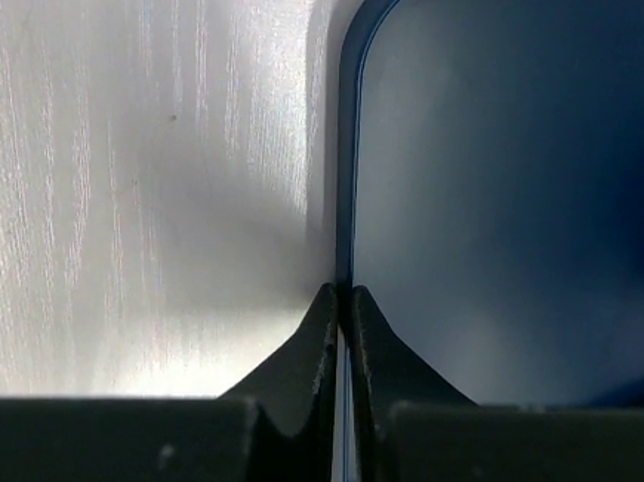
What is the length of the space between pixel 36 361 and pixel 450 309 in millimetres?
110

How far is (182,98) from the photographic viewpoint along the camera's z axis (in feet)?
0.379

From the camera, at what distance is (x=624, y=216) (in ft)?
0.590

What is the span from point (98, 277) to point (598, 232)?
0.146 metres

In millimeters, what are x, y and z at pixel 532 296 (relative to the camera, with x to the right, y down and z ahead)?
(68, 18, 184)

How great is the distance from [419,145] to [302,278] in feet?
0.147

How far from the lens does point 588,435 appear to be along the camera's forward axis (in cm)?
3.3

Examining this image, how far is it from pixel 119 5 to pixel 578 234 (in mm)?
143

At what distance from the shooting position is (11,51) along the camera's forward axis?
0.101 meters

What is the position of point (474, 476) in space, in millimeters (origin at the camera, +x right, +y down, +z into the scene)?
(8, 13, 32)

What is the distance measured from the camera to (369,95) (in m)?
0.127

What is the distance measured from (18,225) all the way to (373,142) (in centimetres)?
7.6

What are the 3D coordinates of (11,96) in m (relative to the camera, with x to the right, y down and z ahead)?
(-0.055, -0.026, 0.105)

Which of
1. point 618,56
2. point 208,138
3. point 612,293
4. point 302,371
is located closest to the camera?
point 302,371

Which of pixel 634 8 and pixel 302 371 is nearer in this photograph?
pixel 302 371

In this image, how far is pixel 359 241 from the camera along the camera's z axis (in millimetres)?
147

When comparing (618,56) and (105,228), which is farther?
(618,56)

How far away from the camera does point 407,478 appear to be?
34 mm

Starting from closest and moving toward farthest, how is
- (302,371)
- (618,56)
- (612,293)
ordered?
(302,371) < (618,56) < (612,293)

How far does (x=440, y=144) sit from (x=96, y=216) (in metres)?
0.080

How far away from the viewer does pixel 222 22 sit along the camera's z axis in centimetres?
11.1

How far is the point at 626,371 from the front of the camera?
229mm
